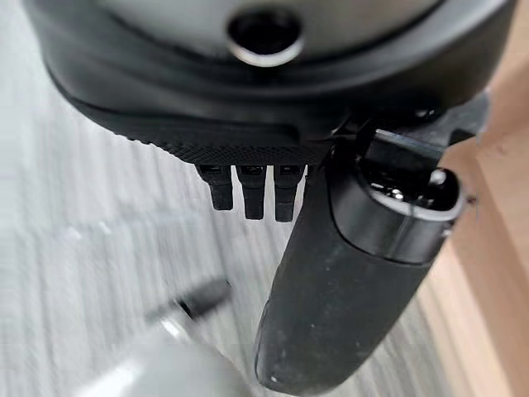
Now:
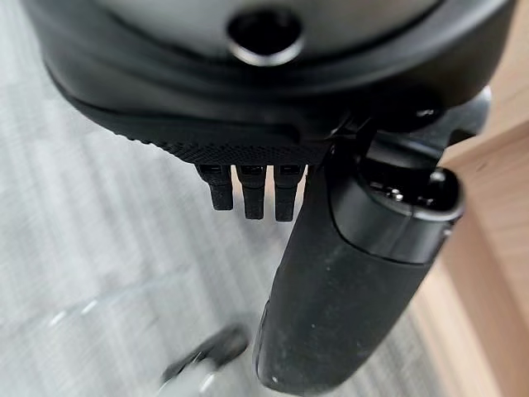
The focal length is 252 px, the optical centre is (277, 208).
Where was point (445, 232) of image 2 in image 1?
on the gripper
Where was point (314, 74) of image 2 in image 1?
on the gripper
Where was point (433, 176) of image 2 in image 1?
on the gripper
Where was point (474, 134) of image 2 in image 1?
on the gripper
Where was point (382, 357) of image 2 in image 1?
hidden
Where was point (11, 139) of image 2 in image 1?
hidden
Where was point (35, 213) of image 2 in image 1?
[72, 138]
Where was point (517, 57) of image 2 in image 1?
out of view
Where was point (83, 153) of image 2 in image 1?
hidden
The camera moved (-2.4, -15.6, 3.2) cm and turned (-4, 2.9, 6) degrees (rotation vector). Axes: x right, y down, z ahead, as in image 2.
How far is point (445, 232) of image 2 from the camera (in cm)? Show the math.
Match in image 1: it moves with the camera, so can't triangulate
Depth by eye ≈ 5.8 cm
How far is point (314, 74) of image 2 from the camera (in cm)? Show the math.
Match in image 1: it moves with the camera, so can't triangulate
Depth by eye ≈ 4.6 cm
